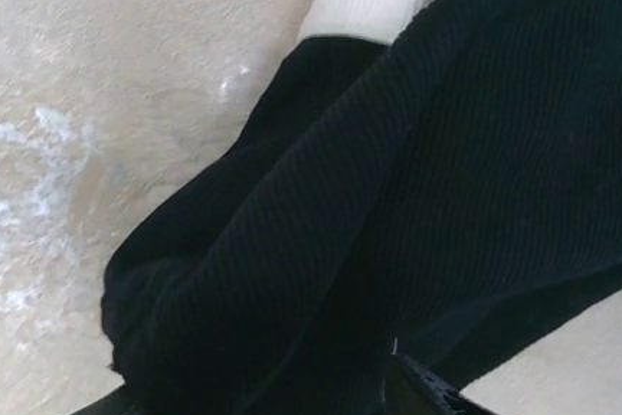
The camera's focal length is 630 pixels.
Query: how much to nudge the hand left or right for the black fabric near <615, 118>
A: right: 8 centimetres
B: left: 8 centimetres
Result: A
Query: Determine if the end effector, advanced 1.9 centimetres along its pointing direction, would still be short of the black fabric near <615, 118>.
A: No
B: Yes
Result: B
